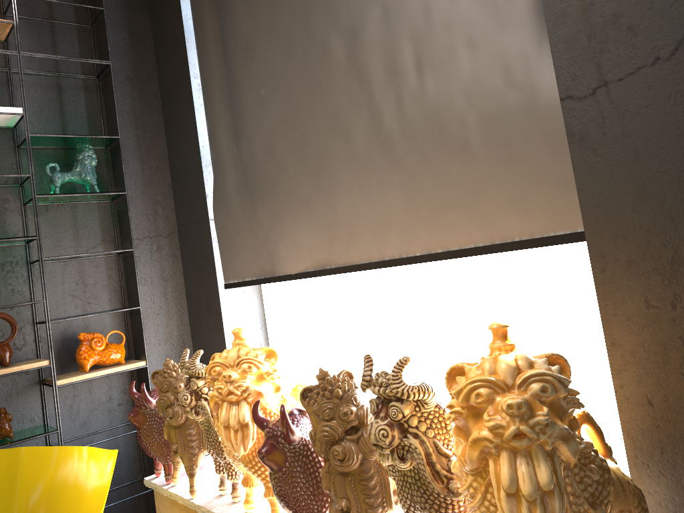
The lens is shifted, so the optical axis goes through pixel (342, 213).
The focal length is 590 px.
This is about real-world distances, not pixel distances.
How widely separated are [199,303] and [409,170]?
75.0 inches

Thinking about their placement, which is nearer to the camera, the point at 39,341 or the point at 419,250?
the point at 419,250

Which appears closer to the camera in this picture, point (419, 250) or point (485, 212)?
point (485, 212)

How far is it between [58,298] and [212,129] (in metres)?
1.32

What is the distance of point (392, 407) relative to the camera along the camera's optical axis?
137 cm

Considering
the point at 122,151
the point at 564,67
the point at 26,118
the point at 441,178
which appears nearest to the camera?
the point at 564,67

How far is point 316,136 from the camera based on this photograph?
2581 mm

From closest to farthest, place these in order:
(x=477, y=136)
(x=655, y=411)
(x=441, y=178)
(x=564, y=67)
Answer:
(x=655, y=411) → (x=564, y=67) → (x=477, y=136) → (x=441, y=178)

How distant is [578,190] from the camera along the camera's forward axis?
1.45m

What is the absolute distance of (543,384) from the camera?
109 cm

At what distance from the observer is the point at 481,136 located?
6.28ft

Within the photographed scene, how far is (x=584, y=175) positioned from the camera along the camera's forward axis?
1438 millimetres

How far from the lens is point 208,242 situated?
3412 millimetres

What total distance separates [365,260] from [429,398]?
107 cm

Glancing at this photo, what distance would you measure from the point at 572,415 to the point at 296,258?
1725 mm

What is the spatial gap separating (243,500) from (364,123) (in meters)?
1.50

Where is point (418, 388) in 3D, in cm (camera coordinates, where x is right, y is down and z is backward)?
(17, 40, -135)

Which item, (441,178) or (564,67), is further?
(441,178)

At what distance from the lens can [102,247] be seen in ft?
11.8

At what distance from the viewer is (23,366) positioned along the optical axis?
3.00m

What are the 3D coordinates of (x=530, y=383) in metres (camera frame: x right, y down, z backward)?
(0.35, 0.32, -1.10)

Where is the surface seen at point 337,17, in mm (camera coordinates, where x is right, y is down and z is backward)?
(-18, -810, -2435)

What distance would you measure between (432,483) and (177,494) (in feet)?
4.69
